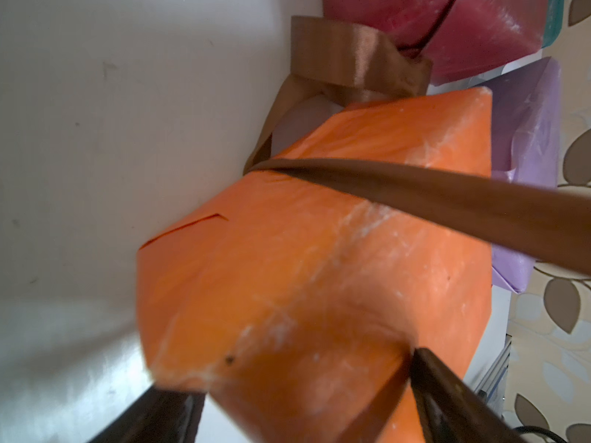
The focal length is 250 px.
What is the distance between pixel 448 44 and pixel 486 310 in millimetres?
143

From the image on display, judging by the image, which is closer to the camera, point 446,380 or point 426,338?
point 446,380

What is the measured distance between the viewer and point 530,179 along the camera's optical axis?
0.168 m

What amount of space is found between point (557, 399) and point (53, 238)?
0.886 m

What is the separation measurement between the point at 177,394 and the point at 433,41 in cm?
17.4

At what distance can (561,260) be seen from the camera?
0.057 metres

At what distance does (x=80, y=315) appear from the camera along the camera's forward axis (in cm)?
9.6

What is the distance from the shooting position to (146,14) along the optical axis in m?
0.094

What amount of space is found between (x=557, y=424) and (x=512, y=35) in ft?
2.683

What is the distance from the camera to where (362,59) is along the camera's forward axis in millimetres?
116

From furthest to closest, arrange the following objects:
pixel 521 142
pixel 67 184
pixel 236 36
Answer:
pixel 521 142
pixel 236 36
pixel 67 184

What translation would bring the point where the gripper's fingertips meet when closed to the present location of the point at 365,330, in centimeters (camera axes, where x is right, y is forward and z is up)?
(1.6, -2.0, 1.9)

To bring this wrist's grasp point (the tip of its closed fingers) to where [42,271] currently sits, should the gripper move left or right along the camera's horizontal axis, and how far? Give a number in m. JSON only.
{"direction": "left", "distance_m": 0.091}

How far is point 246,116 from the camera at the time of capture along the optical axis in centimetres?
12.0

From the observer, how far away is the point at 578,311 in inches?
19.23

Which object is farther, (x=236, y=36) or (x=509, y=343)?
(x=509, y=343)

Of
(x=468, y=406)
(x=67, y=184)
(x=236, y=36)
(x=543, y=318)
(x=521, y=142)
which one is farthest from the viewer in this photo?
(x=543, y=318)

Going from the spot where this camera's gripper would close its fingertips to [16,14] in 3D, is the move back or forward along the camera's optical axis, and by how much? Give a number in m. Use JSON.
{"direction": "back", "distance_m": 0.018}

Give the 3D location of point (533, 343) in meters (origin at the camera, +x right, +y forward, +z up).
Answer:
(0.562, 0.551, -0.269)

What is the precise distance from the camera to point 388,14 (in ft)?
0.378

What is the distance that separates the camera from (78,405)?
0.098m

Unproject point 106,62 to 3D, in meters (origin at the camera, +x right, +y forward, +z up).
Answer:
(-0.065, 0.090, 0.052)

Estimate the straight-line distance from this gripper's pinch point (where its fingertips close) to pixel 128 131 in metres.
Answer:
0.106

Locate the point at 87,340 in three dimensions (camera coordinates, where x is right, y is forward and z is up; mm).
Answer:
(-78, 98, -42)

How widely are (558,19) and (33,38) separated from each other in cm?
44.3

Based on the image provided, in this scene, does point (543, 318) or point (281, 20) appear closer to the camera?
point (281, 20)

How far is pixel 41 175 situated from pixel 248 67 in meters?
0.087
